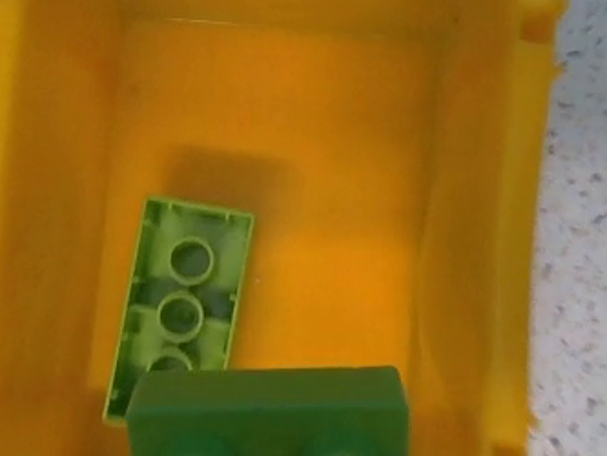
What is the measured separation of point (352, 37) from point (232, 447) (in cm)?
17.3

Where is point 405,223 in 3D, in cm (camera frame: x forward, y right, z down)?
(22.0, 3.1, -0.1)

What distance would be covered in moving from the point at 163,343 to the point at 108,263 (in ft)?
0.120

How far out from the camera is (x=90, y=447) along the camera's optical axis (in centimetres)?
20.9

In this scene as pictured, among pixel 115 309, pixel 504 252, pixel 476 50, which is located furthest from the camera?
pixel 115 309

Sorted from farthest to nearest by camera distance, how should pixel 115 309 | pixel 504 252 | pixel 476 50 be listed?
pixel 115 309
pixel 476 50
pixel 504 252

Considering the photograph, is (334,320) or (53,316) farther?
(334,320)

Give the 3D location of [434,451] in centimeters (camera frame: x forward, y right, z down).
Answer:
(17.9, 3.3, 5.6)

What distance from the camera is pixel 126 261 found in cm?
21.7

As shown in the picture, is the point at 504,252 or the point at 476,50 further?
the point at 476,50

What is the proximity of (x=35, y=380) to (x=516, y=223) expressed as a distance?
0.119 m

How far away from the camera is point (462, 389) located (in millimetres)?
160

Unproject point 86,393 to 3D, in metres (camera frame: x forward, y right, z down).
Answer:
(0.208, -0.065, 0.049)

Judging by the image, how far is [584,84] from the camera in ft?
0.758

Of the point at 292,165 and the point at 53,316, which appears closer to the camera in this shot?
the point at 53,316

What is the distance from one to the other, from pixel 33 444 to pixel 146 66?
0.384ft

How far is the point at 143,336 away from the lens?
0.642 feet

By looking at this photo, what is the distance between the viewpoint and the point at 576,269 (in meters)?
0.225

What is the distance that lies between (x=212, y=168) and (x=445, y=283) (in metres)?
0.081

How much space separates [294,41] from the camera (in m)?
0.226

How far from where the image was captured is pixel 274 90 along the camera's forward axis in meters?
0.224

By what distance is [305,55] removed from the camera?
226mm

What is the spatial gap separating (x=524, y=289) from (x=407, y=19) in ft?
0.320
